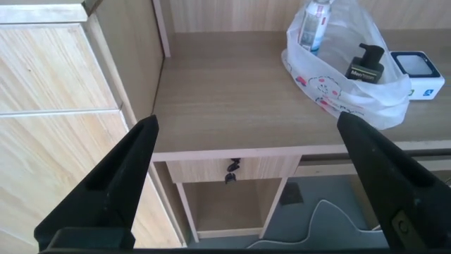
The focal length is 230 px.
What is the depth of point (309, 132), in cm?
46.5
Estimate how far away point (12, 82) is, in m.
0.298
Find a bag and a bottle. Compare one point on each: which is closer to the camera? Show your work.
Bag: pixel (375, 101), depth ≈ 41.7 cm
Bottle: pixel (312, 31), depth ≈ 51.0 cm
Comparison: 41.7 < 51.0
Answer: bag
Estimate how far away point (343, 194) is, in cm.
108.3
